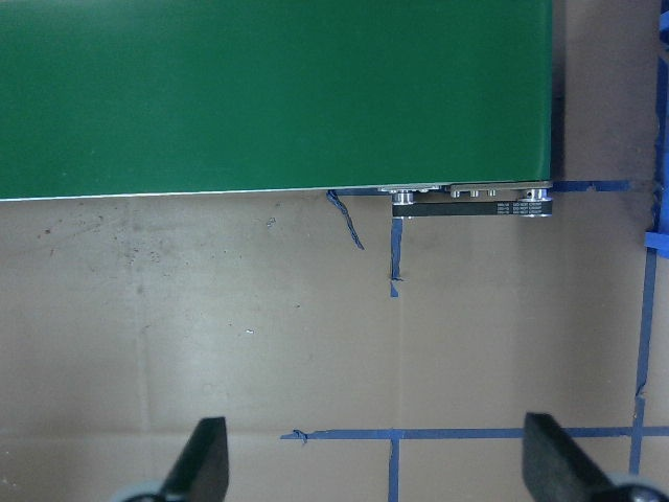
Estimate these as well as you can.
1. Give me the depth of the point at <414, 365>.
It's roughly 469 mm from the lens.
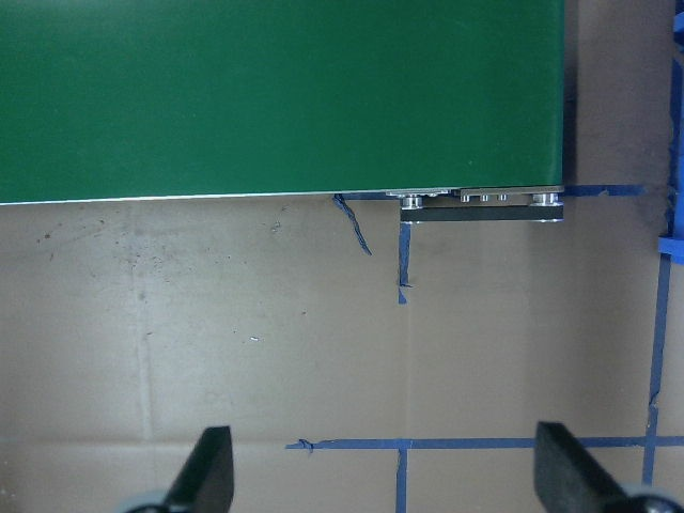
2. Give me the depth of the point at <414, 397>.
It's roughly 472 mm from the lens.
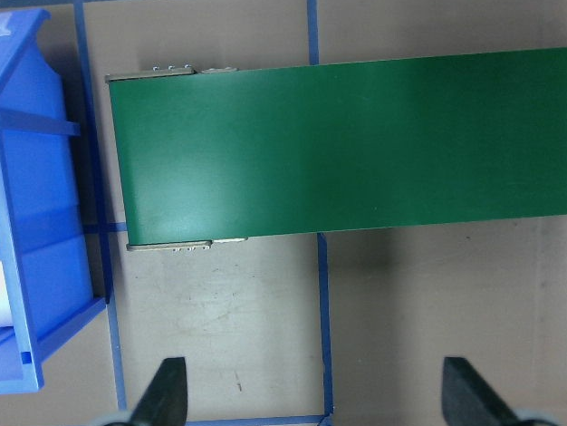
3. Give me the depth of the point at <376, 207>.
It's roughly 388 mm from the lens.
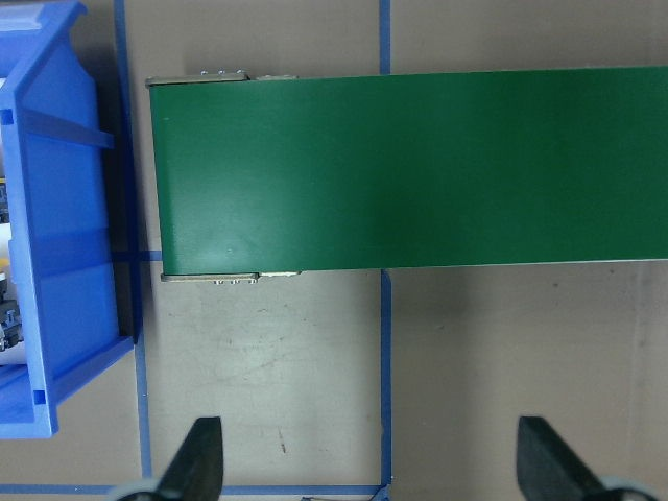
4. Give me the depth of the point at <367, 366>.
It's roughly 470 mm from the lens.
